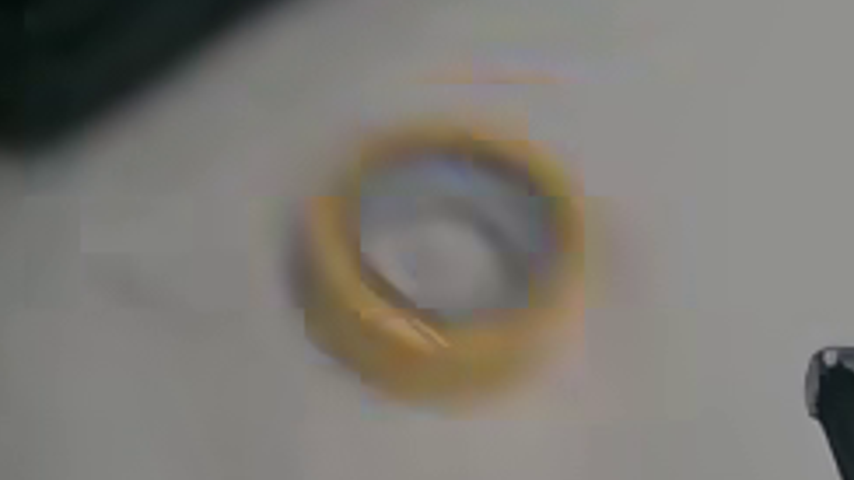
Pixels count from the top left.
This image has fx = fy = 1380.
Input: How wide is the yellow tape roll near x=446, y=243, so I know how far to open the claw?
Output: 4.7 cm
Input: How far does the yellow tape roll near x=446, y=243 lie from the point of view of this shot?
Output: 23.1 cm
